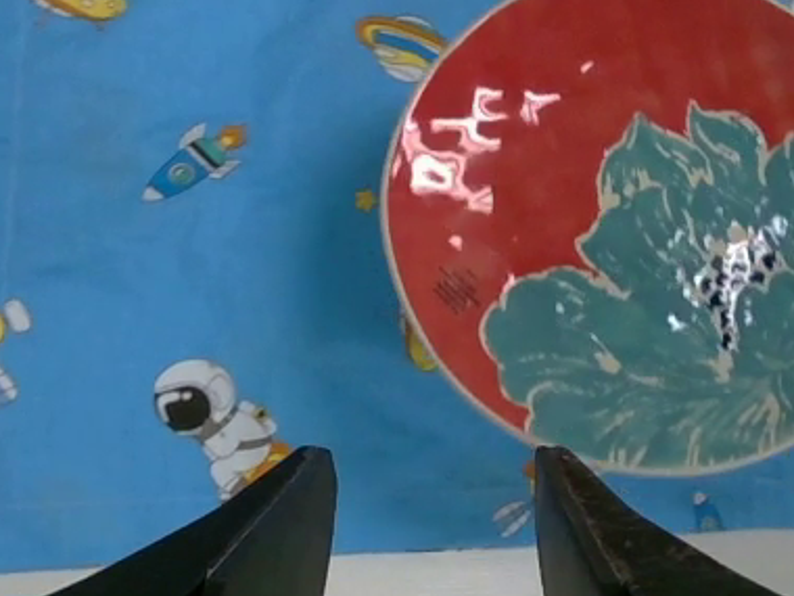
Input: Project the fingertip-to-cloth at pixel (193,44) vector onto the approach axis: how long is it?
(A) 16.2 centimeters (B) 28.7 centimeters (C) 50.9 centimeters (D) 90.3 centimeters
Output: (B)
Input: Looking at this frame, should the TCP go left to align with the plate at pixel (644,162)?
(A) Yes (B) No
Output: (B)
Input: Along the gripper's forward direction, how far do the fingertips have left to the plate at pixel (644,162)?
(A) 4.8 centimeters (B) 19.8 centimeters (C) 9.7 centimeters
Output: (B)
